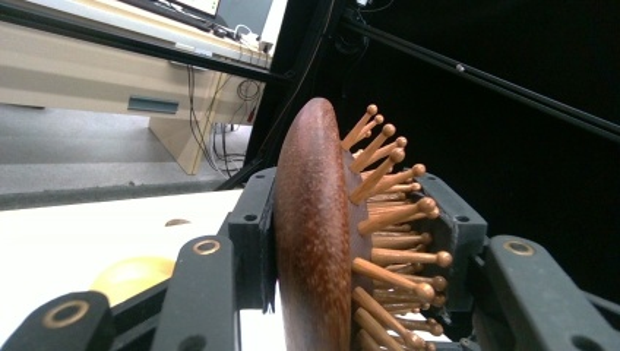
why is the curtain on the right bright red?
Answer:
it isn't red, the dark backdrop on the right is black.
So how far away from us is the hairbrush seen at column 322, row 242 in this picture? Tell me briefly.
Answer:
Approximately 2.8 inches.
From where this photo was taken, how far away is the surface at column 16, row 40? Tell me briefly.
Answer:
Its depth is about 39.7 inches.
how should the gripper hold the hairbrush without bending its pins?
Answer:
grip it by the solid edges of its head and avoid squeezing the pins.
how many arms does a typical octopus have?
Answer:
eight
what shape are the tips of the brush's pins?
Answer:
small round balls
